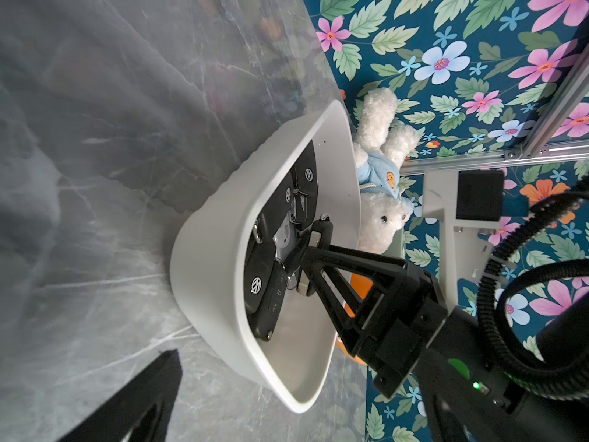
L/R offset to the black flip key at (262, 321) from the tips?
left: 33 millimetres

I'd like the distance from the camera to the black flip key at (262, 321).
200 millimetres

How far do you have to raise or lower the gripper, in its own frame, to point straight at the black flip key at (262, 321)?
down: 69 millimetres

